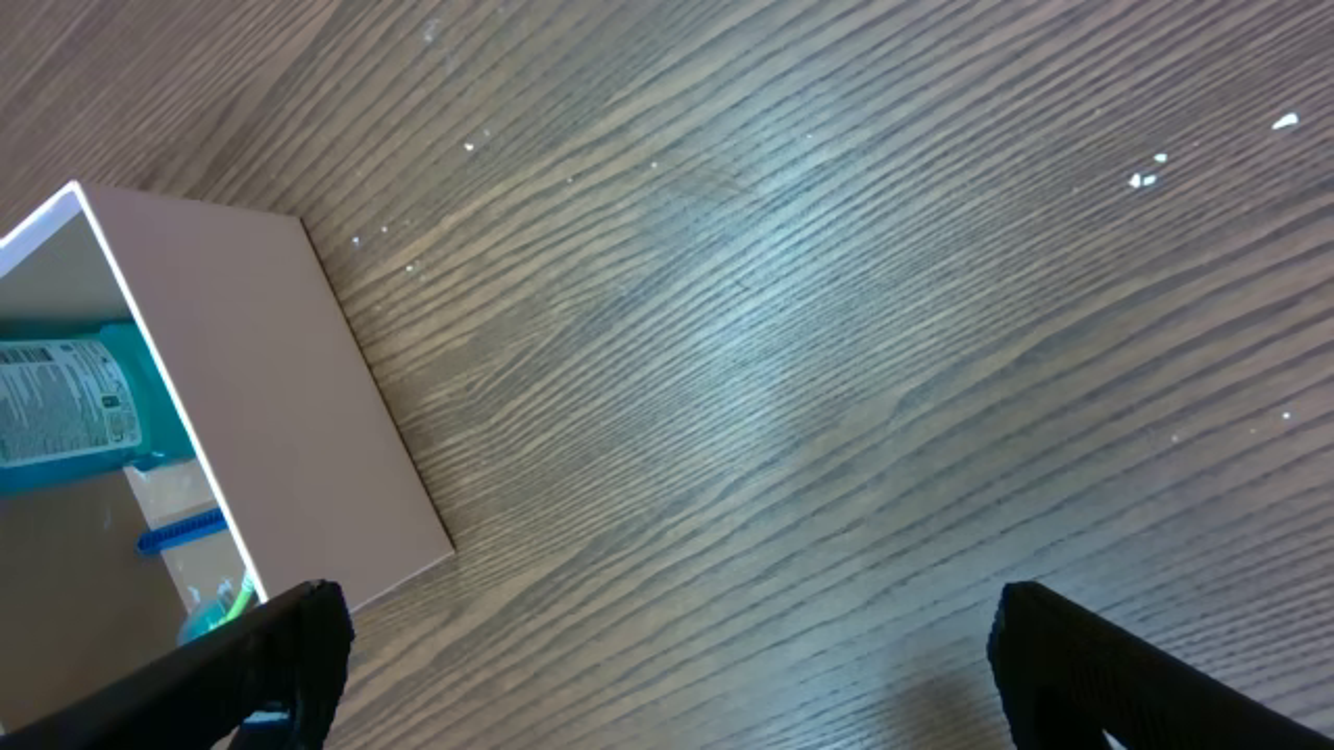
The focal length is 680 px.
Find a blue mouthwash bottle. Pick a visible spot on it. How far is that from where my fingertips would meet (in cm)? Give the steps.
Where the fingertips would meet: at (659, 620), depth ≈ 9.5 cm
Blue mouthwash bottle: at (90, 423), depth ≈ 30.4 cm
Ahead = object depth − fingertip depth = 30.4 − 9.5 = 20.9 cm
Right of the fingertips ≈ -25.9 cm
Down from the fingertips ≈ -1.1 cm
Total distance = √(ahead² + right² + down²) = √(20.9² + (-25.9)² + (-1.1)²) = 33.3 cm
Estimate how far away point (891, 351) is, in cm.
26.2
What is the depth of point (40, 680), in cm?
31.5
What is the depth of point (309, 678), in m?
0.086
